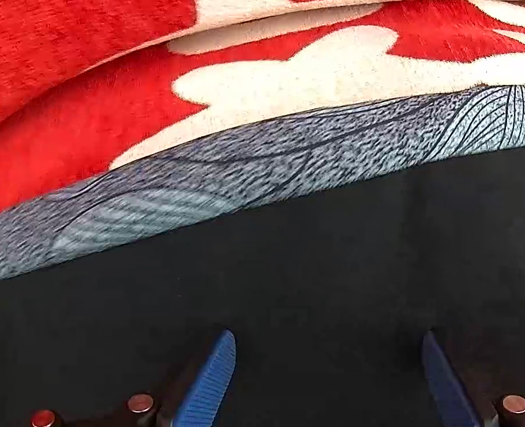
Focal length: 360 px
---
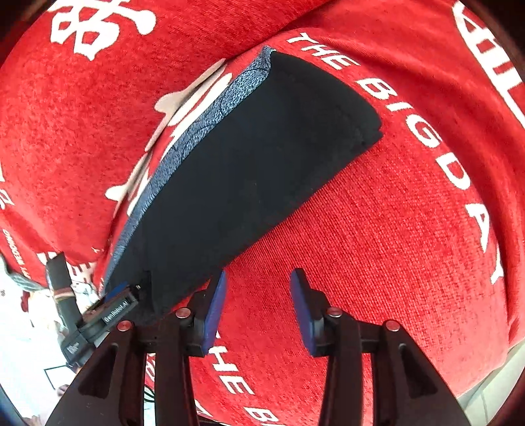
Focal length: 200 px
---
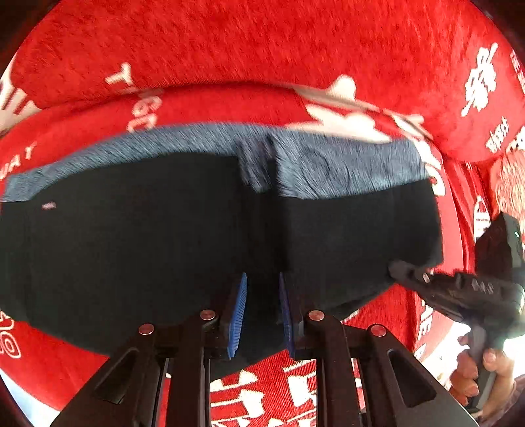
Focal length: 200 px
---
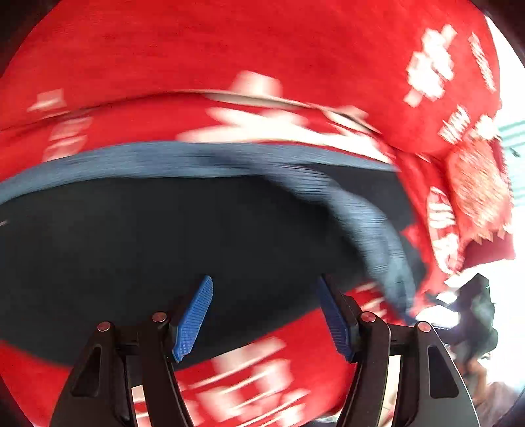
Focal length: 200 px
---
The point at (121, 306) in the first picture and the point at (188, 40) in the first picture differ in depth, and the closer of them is the point at (121, 306) in the first picture.
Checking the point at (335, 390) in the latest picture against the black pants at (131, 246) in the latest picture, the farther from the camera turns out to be the point at (335, 390) in the latest picture.
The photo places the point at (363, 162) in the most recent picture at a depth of 12.1 inches.
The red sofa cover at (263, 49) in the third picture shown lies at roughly 5.5 inches from the camera.
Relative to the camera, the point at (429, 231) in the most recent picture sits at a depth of 15.6 inches.
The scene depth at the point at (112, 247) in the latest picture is 5.1 inches.
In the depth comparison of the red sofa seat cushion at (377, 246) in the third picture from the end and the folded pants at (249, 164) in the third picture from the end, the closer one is the red sofa seat cushion.
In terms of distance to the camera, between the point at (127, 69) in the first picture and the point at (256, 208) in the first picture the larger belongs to the point at (127, 69) in the first picture.
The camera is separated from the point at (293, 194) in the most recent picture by 8.4 inches.
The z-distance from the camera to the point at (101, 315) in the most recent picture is 4.5 inches.
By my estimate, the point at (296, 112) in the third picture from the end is 5.3 inches from the camera.
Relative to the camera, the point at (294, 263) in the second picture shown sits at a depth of 5.5 inches.
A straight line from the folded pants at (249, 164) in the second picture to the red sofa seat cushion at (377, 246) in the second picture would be 4.4 inches long.
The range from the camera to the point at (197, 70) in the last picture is 6.0 inches.
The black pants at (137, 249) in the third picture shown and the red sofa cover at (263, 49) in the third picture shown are 8.1 inches apart.
